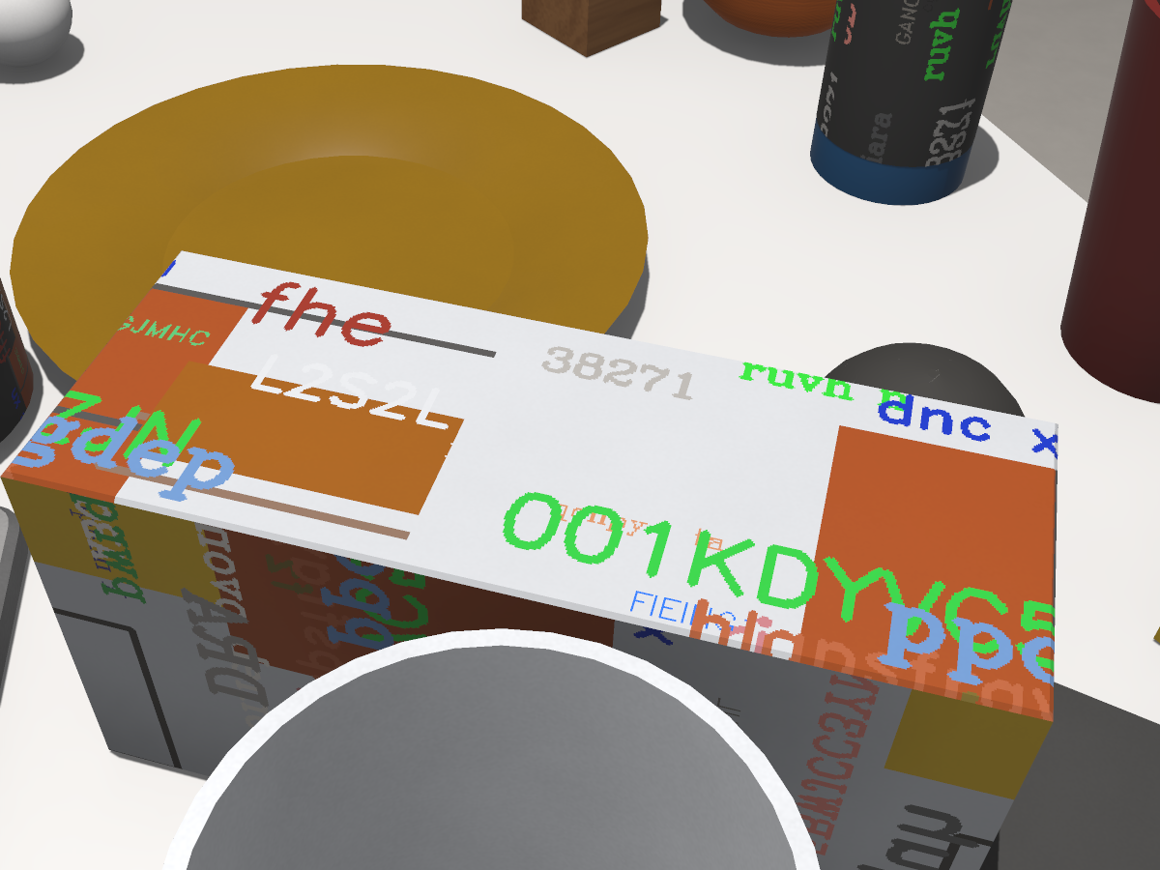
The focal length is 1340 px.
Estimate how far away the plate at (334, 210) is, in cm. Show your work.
Real size ≈ 18.6 cm
Edge pixels: (13, 239), (633, 184)
Size in pixels = √((633 - 13)² + (239 - 184)²) = 622 px
Distance = focal length · real size / size in pixels = 1340 · 18.6 / 622 = 40.1 cm
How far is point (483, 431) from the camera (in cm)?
23.7
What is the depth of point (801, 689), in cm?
20.9
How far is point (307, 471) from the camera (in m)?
0.229
